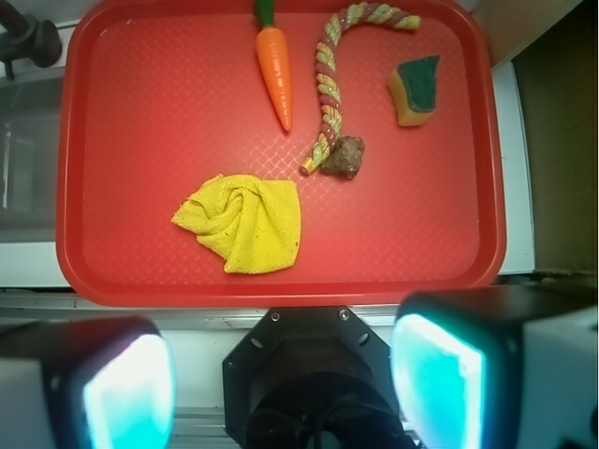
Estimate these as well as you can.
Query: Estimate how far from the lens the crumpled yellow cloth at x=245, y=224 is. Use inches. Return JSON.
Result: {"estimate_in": 10.3}
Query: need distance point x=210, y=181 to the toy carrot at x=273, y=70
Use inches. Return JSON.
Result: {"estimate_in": 4.5}
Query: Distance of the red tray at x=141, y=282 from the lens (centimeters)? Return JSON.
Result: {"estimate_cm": 27.8}
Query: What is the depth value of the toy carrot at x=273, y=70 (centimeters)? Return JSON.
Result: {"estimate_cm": 27.3}
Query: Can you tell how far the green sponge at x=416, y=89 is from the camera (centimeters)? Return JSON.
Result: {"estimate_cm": 26.3}
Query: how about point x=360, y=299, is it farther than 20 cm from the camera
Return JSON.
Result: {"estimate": true}
